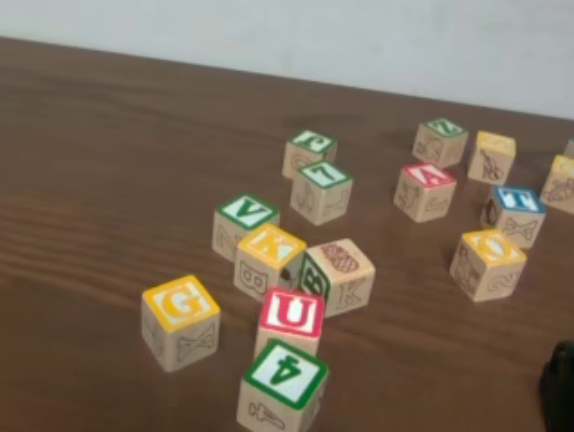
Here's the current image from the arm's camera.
The physical width of the block at (x=181, y=309) comes out to 41 mm.
